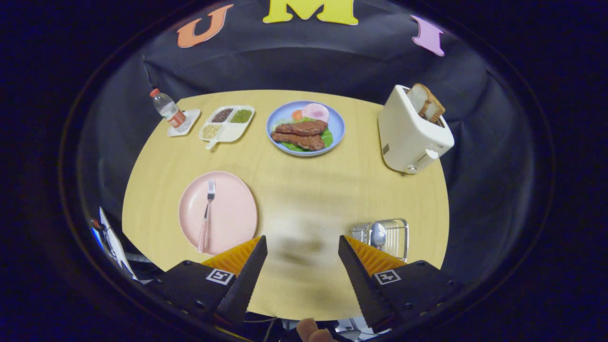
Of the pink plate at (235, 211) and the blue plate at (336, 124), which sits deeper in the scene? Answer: the blue plate
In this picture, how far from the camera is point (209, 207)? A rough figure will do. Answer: 29 cm
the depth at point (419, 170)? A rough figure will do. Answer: 33 cm
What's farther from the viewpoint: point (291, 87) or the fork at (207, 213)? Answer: point (291, 87)
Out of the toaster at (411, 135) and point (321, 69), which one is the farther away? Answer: point (321, 69)
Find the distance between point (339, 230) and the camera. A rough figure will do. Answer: 29 cm
